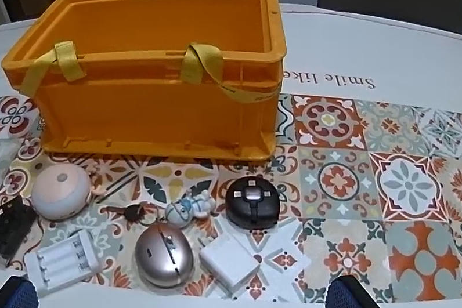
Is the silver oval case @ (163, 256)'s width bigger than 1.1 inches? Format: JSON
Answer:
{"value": true}
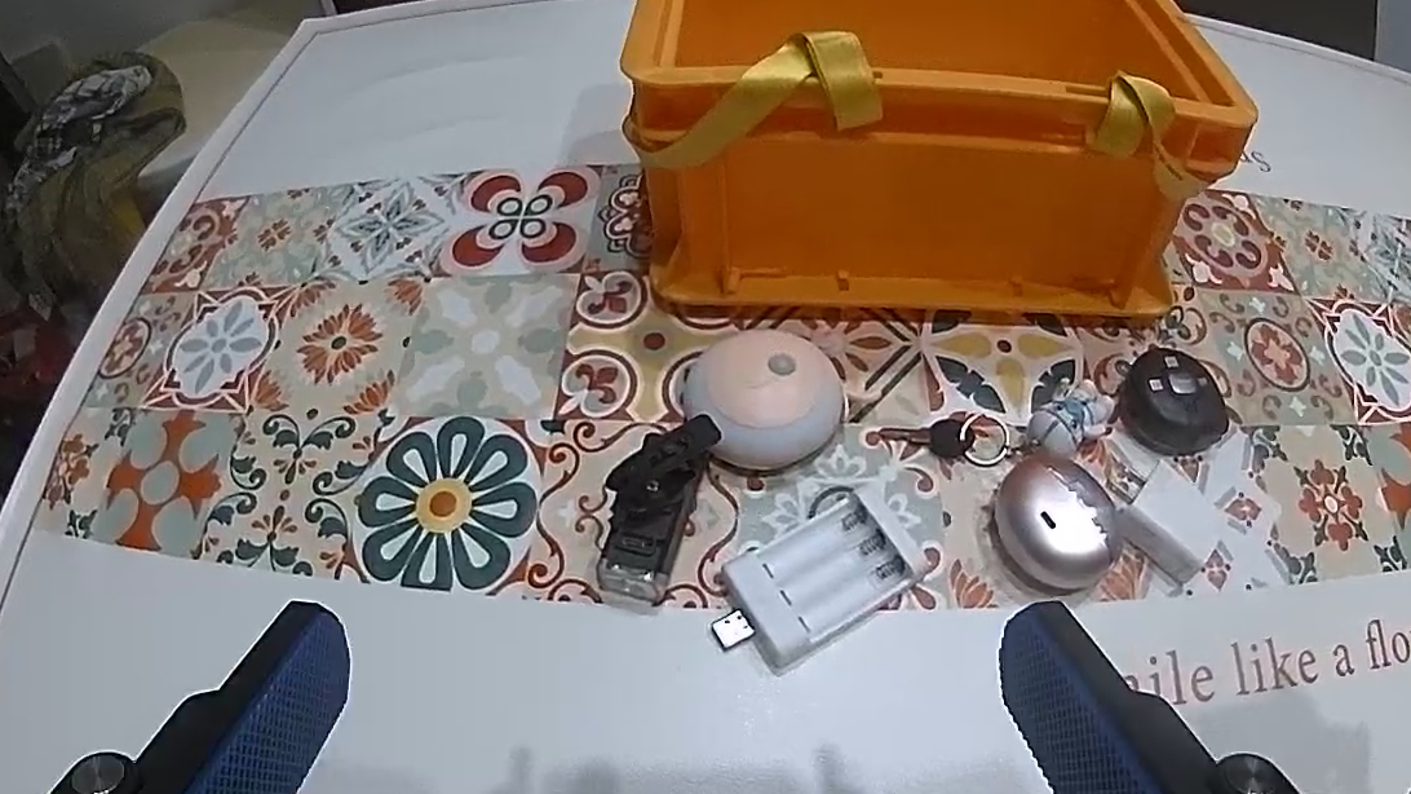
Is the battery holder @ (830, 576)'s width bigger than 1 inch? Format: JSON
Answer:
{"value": true}
